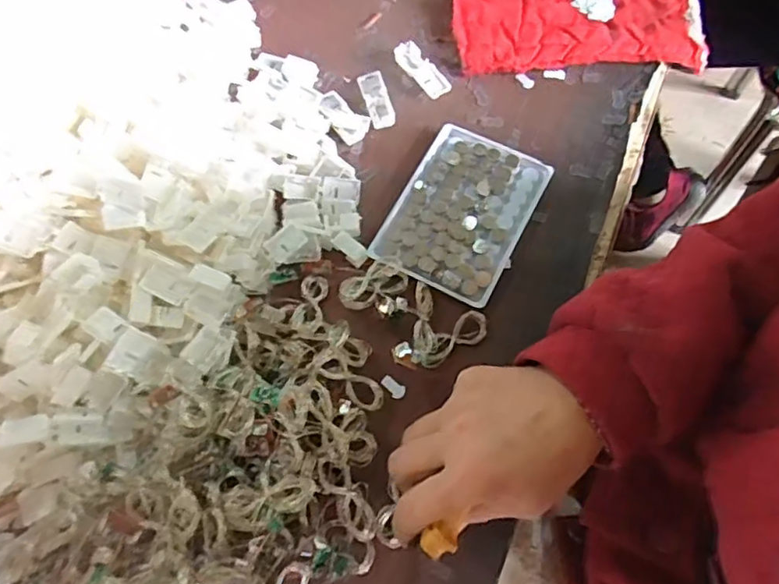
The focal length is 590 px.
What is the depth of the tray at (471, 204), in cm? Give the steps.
Edges: (495, 141), (425, 284)
True size: about 11.9 cm
Size in pixels = sqrt((495 - 425)^2 + (284 - 141)^2) = 159 px
Depth = focal length * true size / size in pixels = 590 * 11.9 / 159 = 44.2 cm
